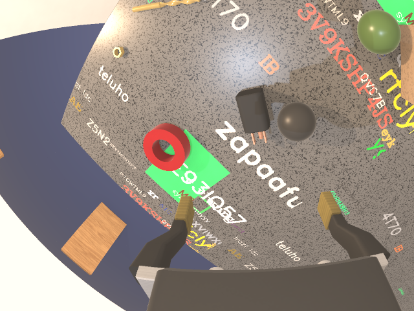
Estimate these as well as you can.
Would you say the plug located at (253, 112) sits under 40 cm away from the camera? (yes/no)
Yes.
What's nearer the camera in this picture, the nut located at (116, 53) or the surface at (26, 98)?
The nut located at (116, 53) sits closer.
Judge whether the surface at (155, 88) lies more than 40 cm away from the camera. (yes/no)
No.
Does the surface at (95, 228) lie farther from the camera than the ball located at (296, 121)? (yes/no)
Yes.
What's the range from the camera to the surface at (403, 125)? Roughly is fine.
About 19 cm from the camera.
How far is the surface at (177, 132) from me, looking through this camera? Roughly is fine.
Approximately 27 cm.
